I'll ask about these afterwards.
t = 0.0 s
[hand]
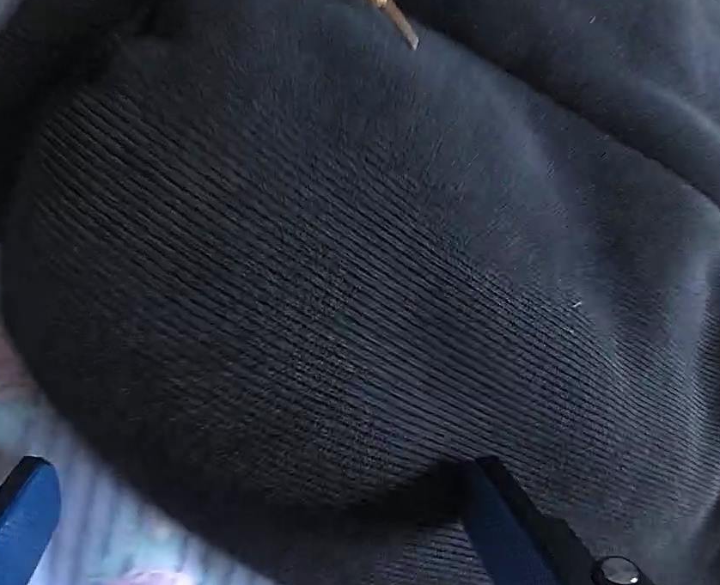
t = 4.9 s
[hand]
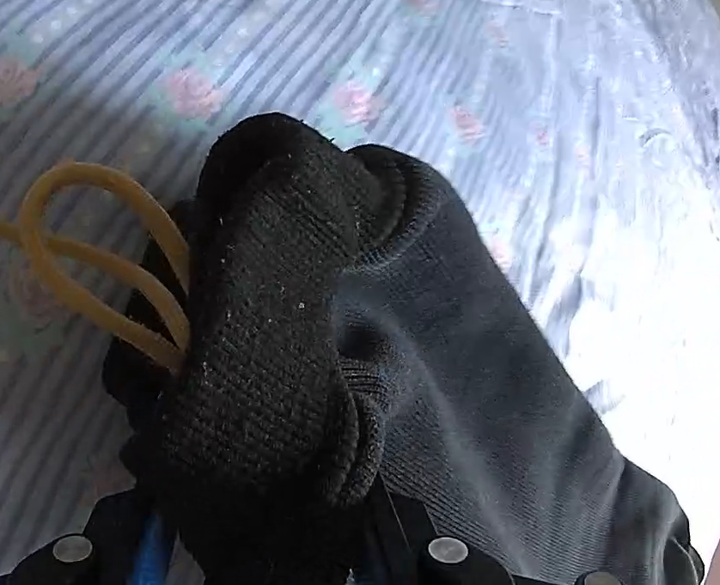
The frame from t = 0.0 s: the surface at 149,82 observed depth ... 75 mm
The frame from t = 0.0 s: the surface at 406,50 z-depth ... 95 mm
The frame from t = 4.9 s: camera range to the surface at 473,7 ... 280 mm
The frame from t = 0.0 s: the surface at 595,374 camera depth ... 116 mm
